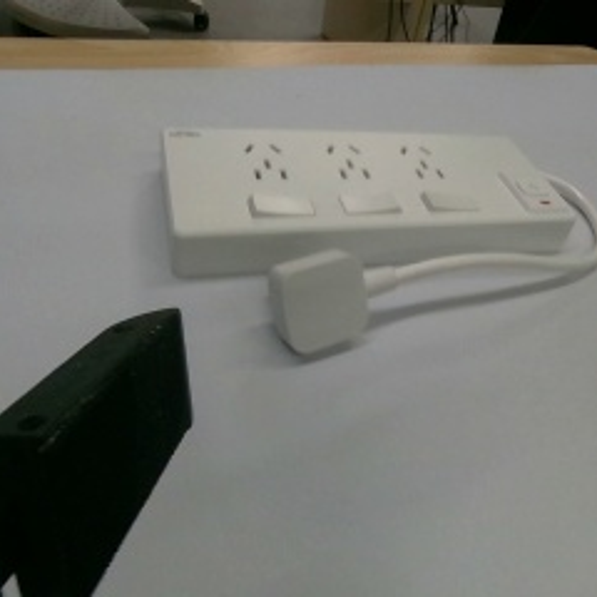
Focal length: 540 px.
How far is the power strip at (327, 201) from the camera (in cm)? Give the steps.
Real span ≈ 20.8 cm
Edge pixels: (167, 201), (563, 201)
Apparent span = 563 - 167 = 396 px
Depth = focal length * real span / apparent span = 540 * 20.8 / 396 = 28.4 cm
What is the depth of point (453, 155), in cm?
31.7
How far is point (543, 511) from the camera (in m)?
0.197
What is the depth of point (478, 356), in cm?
24.4
